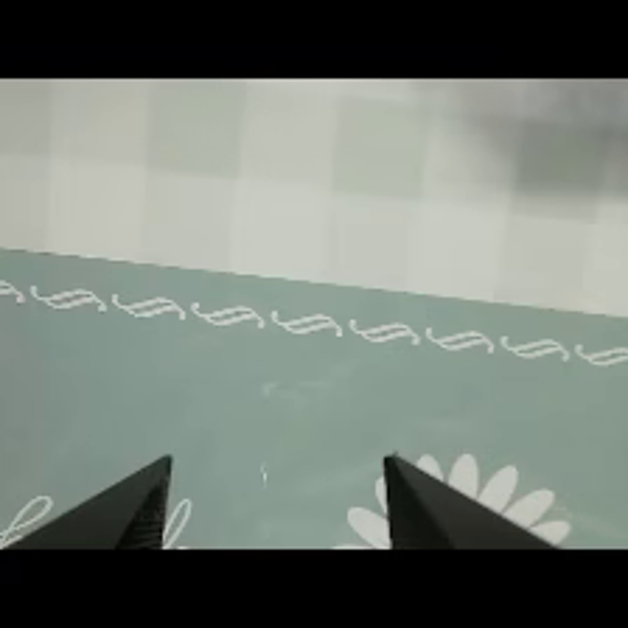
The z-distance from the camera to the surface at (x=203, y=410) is 298 millimetres.
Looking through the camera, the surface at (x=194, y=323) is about 291 millimetres away.
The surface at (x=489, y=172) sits 283 millimetres from the camera.
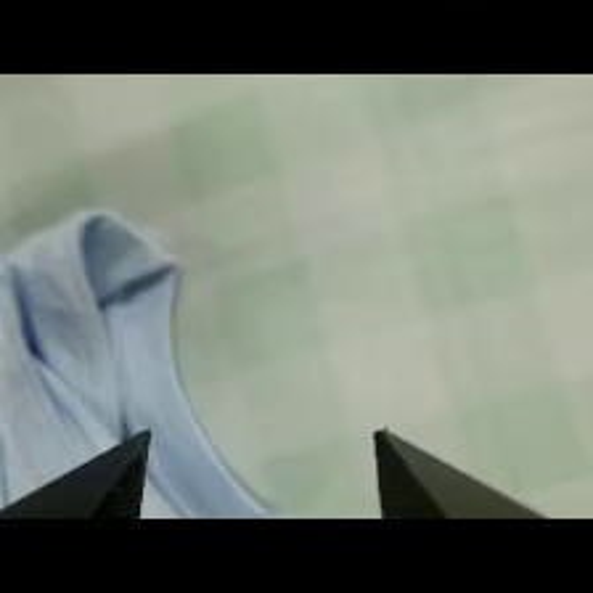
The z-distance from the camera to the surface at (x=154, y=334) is 265 millimetres.
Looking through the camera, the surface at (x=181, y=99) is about 262 millimetres away.
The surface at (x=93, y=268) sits 270 millimetres from the camera.
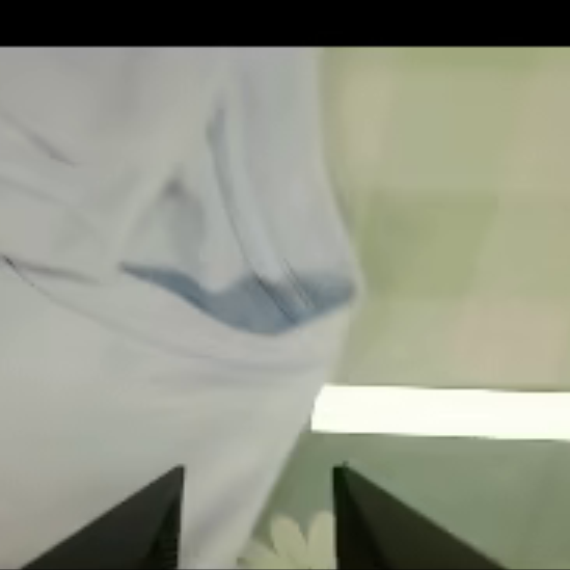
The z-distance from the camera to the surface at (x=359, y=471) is 300 millimetres.
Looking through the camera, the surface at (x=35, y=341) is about 257 millimetres away.
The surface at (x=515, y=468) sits 305 millimetres from the camera.
